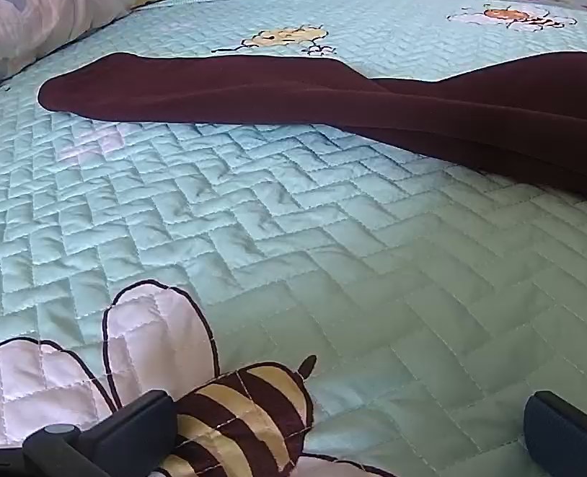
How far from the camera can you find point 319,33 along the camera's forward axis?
1.698 ft

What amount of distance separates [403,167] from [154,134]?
15.0cm

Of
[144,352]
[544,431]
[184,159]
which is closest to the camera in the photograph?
[544,431]

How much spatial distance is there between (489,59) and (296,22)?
0.234 meters

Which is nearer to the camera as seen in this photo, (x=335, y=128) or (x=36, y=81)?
(x=335, y=128)

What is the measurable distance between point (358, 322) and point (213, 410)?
0.055m

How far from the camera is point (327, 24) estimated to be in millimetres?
548

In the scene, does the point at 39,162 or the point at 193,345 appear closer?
the point at 193,345

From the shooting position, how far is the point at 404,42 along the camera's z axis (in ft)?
1.560

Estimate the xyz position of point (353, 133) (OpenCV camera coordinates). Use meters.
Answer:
(0.032, -0.056, 0.284)

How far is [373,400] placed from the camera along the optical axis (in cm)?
13.9

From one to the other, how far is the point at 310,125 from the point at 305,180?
64 mm

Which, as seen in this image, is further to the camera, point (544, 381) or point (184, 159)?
point (184, 159)

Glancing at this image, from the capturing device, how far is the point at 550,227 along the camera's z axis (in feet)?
0.660

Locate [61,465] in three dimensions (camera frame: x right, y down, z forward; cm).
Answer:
(-4.0, 3.7, 7.9)

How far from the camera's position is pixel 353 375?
0.485 feet

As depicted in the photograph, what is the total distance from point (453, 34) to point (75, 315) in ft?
1.551

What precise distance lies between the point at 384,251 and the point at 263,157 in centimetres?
10.0

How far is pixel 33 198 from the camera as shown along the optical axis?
0.845 feet

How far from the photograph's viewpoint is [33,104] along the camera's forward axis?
0.405 meters

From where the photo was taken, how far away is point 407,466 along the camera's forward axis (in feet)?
0.394

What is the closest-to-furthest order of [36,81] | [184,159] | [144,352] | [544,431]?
[544,431] → [144,352] → [184,159] → [36,81]

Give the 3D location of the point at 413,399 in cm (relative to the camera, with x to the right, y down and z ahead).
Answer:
(3.2, 4.3, 13.8)
